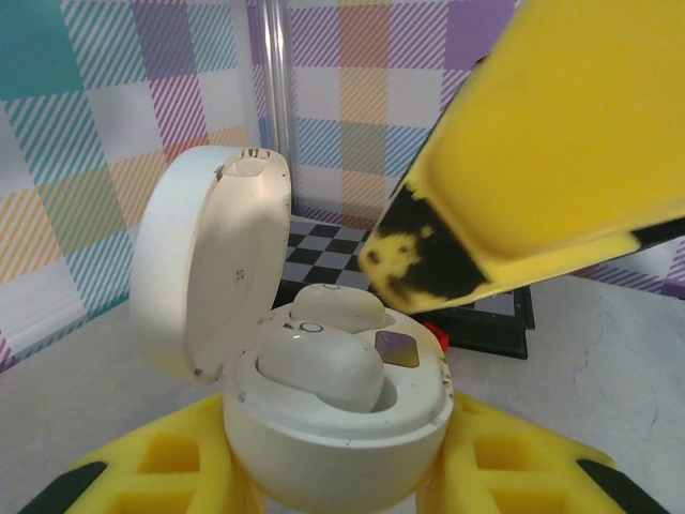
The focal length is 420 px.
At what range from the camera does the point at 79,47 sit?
1.529 ft

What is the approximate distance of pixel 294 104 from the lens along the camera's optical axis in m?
0.773

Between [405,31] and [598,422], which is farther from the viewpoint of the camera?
[405,31]

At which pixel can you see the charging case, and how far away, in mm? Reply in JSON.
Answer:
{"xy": [321, 439], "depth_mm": 55}

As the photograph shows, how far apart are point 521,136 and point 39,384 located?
518 millimetres

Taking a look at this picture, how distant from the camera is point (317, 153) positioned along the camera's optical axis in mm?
795

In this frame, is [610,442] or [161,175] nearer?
[610,442]

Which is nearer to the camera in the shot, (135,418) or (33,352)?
(135,418)

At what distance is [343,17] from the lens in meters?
0.663

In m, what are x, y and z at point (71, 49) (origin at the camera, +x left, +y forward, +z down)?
(0.293, 0.459, -0.230)

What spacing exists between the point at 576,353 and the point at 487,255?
0.474 meters

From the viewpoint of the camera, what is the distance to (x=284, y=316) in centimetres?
7.9

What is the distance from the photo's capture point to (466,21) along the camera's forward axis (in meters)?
0.584

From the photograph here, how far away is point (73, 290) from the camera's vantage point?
51.3 centimetres

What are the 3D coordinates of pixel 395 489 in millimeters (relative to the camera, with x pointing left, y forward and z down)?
(-9, 61, 34)

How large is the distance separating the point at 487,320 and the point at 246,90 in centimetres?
54.8

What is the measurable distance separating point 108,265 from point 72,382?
0.174 metres

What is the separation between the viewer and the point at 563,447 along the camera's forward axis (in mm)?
63
